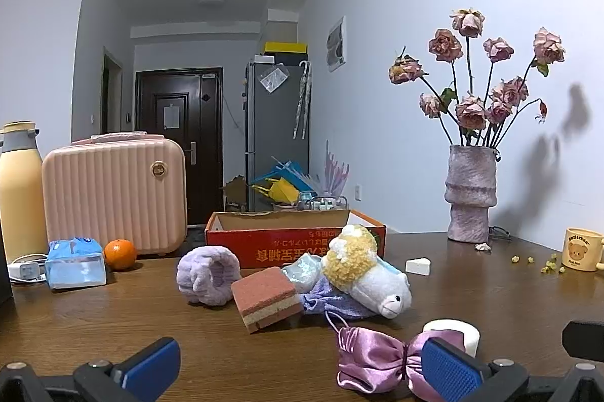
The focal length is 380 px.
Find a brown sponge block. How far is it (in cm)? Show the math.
Pixel: (266, 297)
Edges: (238, 309), (293, 285)
Apparent span = sqrt((293 - 238)**2 + (309 - 285)**2) = 60 px
Physical span ~ 6.7 cm
Depth = focal length * physical span / apparent span = 380 * 6.7 / 60 = 42.4 cm
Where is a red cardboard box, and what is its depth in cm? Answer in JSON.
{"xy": [274, 237], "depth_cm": 65.6}
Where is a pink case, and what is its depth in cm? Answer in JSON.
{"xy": [105, 189], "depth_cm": 66.1}
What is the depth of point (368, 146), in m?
2.036
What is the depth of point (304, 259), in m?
0.511
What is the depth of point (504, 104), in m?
0.705
